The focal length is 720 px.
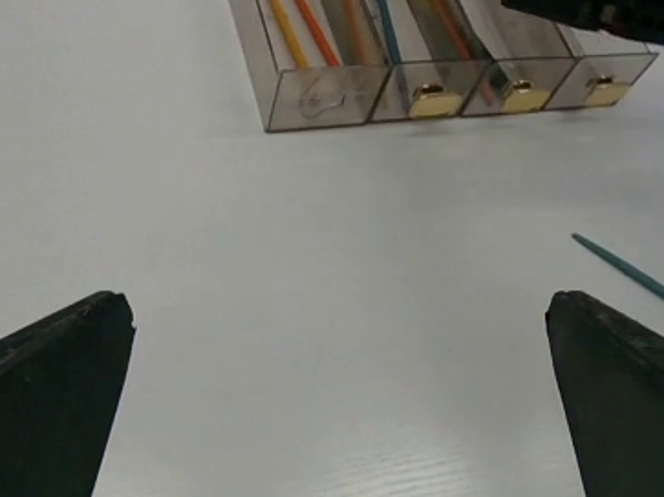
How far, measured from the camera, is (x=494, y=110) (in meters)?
0.545

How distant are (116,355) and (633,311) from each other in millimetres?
437

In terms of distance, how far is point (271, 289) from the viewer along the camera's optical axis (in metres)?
0.440

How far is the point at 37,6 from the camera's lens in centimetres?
50.2

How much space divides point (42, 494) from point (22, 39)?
443 millimetres

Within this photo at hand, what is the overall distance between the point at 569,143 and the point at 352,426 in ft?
0.982

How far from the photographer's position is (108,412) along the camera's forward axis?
141 millimetres

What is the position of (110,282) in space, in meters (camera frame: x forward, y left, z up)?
(0.418, 0.127, -0.019)

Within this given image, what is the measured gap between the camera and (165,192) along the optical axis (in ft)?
1.490

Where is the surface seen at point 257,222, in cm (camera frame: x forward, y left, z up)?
(46.0, 4.7, 1.7)

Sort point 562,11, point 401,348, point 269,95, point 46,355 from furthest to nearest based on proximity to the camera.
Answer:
point 269,95 > point 401,348 > point 562,11 > point 46,355

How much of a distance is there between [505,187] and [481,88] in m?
0.075

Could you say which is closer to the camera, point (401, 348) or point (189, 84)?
point (401, 348)

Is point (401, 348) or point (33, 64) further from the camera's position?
point (33, 64)

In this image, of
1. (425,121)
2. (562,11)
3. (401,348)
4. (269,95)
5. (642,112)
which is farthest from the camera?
(642,112)

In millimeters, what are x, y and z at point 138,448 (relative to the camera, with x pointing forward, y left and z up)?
(378, 100, -104)

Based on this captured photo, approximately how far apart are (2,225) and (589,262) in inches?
15.28

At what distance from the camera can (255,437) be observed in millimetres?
395

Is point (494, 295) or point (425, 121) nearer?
point (494, 295)

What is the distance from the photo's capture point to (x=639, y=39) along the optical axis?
1.227ft

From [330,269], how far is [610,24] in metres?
0.217

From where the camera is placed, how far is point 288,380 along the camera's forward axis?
0.415 metres

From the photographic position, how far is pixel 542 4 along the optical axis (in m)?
0.405
